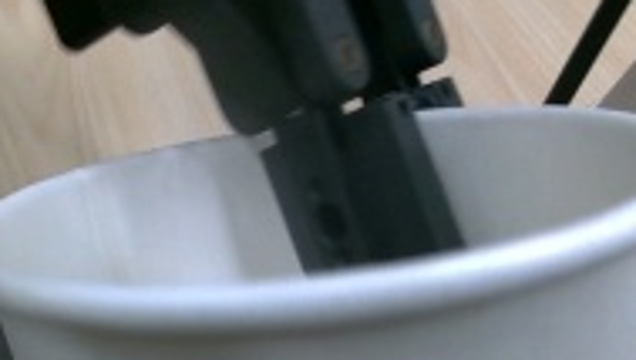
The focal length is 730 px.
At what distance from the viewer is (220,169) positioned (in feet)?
0.32

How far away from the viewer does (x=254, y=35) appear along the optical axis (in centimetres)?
9.6

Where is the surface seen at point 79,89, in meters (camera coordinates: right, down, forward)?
(-0.092, -0.035, 0.275)

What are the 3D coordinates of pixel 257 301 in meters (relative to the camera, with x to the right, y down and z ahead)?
(-0.004, 0.008, 0.046)

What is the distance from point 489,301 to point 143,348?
0.91 inches

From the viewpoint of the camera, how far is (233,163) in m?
0.10

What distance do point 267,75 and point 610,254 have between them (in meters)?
0.06

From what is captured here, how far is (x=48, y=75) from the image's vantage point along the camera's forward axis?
27.7cm

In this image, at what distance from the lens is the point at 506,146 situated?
3.63 inches

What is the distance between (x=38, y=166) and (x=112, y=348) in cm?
21.5

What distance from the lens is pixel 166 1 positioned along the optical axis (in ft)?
0.30

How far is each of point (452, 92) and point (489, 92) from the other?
19.7 centimetres

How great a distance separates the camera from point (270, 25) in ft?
0.32

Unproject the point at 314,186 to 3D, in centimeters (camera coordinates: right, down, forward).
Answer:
(-0.1, 0.1, 10.5)

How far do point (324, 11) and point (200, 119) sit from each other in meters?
0.18

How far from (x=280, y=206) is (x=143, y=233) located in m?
0.02

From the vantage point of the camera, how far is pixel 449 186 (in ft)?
0.33

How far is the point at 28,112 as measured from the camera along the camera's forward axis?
0.860 ft
